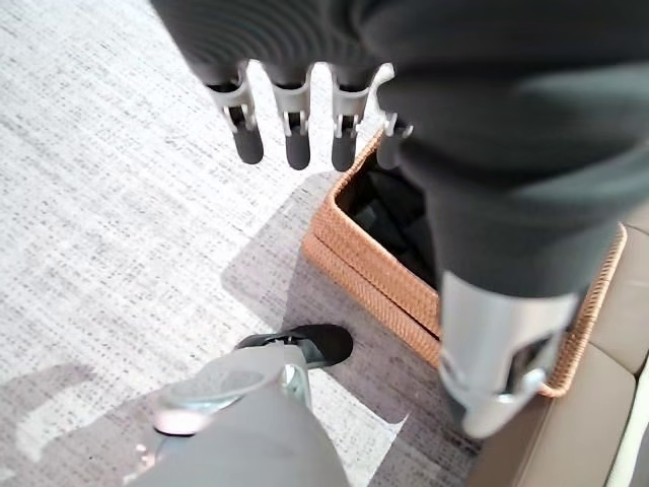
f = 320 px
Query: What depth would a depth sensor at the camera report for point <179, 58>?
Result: About 28.5 inches
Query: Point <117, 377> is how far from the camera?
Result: About 20.9 inches
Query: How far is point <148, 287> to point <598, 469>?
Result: About 28.1 inches
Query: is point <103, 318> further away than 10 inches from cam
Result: Yes
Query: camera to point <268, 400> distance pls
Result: About 11.0 inches
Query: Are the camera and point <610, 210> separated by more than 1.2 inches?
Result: Yes
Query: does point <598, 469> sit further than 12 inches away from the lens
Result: Yes
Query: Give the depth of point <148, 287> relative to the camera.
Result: About 22.7 inches
